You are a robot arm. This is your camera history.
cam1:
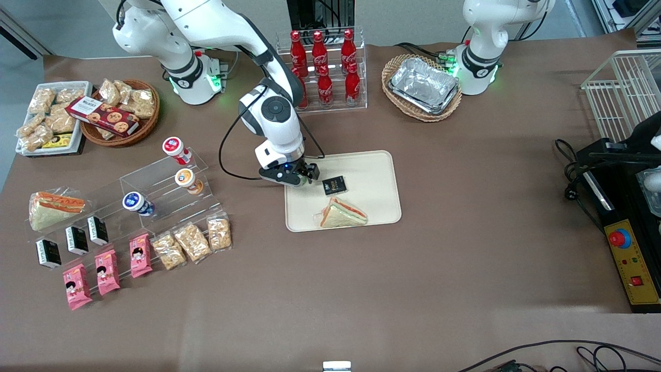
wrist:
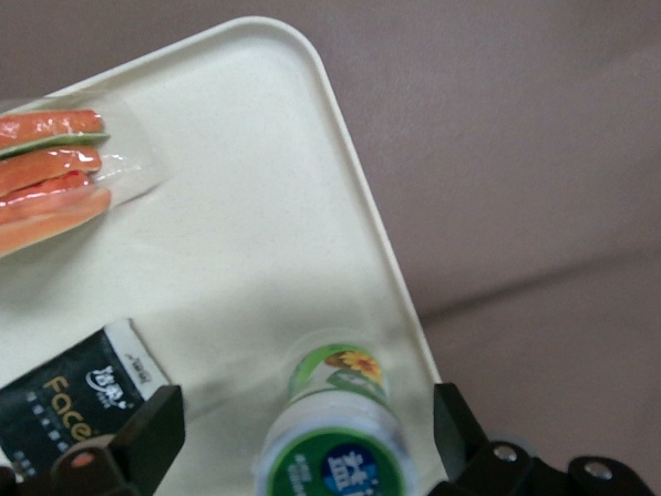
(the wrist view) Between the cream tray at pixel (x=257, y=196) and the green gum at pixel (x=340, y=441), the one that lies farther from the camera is the cream tray.
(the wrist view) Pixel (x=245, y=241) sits 0.218 m from the camera.
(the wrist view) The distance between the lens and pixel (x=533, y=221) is 0.213 m.
